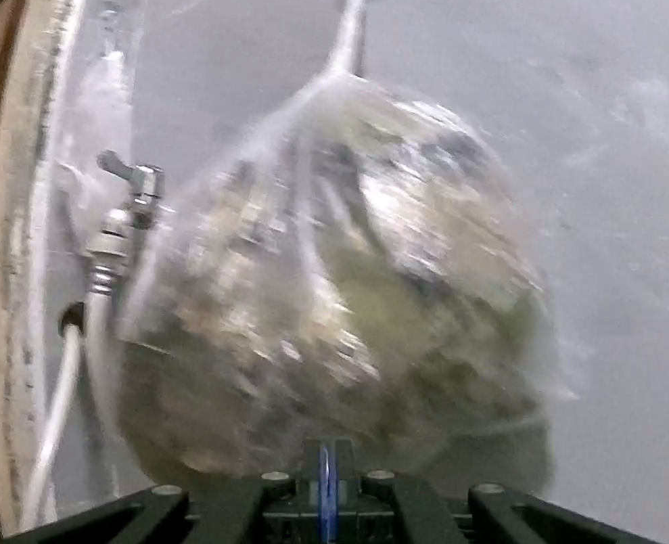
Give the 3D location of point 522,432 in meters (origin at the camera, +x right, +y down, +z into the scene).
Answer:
(0.124, 0.102, 0.301)

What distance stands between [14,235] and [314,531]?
0.540m

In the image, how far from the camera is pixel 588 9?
29.1 cm

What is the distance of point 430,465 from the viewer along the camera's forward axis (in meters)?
0.333

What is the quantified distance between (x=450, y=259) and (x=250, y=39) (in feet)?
1.200

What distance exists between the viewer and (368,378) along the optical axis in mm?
214

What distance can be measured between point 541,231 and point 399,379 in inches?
6.29

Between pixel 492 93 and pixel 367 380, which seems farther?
pixel 492 93

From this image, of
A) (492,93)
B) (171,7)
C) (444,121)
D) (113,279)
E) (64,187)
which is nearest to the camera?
(444,121)

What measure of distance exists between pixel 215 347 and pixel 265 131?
13.7cm

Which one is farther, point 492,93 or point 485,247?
point 492,93

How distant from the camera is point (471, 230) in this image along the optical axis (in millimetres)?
220

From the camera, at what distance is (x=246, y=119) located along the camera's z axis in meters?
0.458

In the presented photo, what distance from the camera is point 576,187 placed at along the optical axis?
0.294 m

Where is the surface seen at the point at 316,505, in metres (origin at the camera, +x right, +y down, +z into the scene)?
(-0.004, 0.046, 0.092)

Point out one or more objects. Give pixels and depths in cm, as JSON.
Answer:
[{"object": "tap", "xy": [138, 186], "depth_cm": 42.7}, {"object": "grey tiled wall", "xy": [656, 201], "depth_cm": 26.4}]

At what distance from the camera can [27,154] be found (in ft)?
1.626

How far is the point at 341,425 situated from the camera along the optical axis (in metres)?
0.223
